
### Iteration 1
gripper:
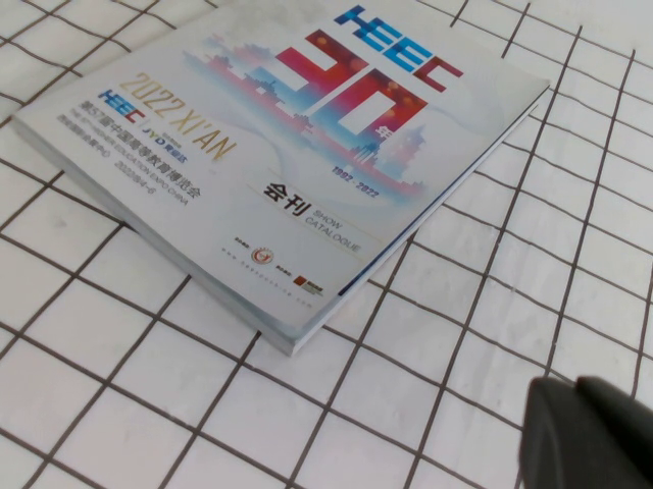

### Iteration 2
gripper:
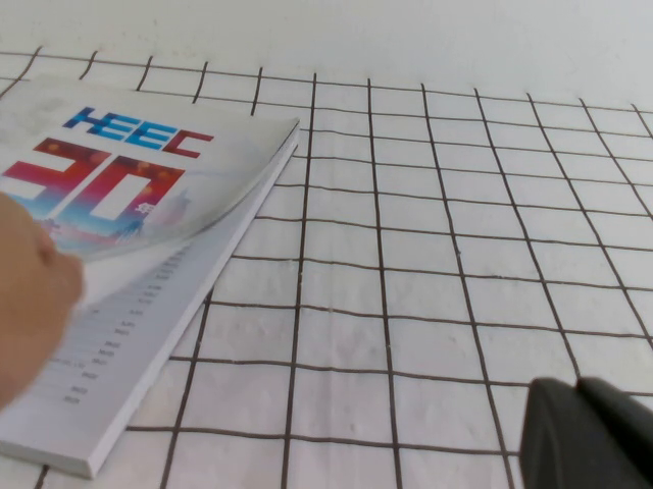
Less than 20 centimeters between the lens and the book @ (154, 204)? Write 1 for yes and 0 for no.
0
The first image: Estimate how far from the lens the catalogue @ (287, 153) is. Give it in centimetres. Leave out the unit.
36.6
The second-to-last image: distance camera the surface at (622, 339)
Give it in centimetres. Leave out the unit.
34.8
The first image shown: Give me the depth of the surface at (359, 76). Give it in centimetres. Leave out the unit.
41.9
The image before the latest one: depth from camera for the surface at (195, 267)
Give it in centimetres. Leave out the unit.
31.3
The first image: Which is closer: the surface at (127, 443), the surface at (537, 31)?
surface at (127, 443)
